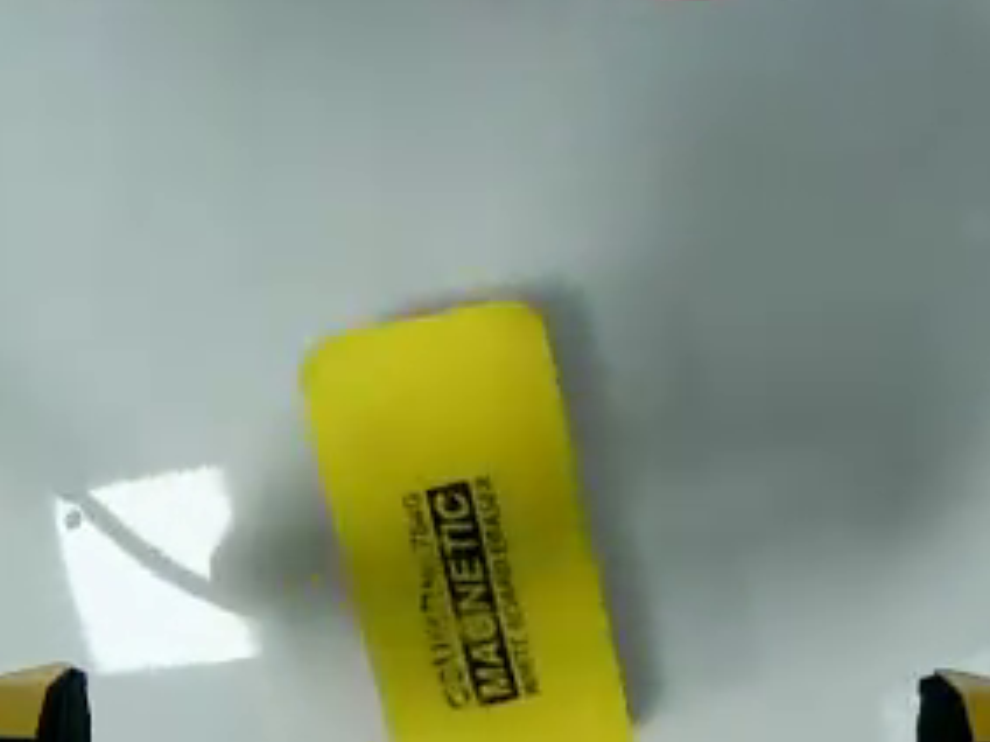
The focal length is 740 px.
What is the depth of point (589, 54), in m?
0.173
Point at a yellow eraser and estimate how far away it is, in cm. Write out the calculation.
Location: (435, 411)
Edges: (350, 598), (589, 546)
Apparent size = sqrt((589 - 350)**2 + (598 - 546)**2) = 245 px
Physical size ~ 4.7 cm
Depth = focal length * physical size / apparent size = 740 * 4.7 / 245 = 14.2 cm
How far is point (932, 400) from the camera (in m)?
0.177
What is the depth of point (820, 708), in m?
0.169
